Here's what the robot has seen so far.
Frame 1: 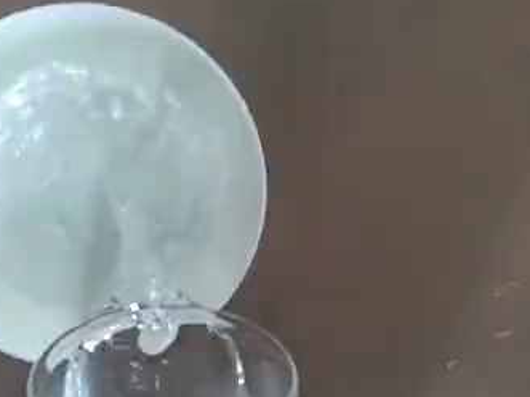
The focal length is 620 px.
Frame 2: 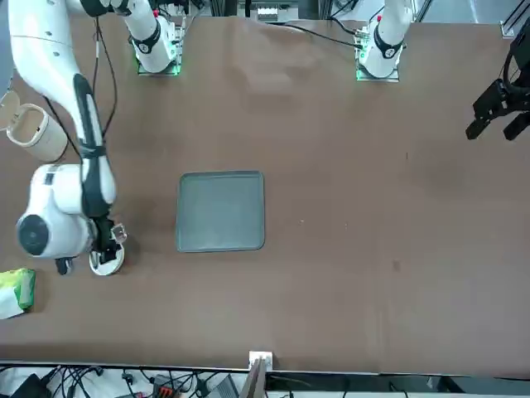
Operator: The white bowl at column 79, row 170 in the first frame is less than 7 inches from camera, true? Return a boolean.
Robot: false
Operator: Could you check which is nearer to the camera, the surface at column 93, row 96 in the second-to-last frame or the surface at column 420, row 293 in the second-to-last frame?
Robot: the surface at column 93, row 96 in the second-to-last frame
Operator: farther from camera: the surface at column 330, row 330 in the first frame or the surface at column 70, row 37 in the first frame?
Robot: the surface at column 330, row 330 in the first frame
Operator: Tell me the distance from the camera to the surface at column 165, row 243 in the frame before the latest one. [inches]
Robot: 8.9 inches
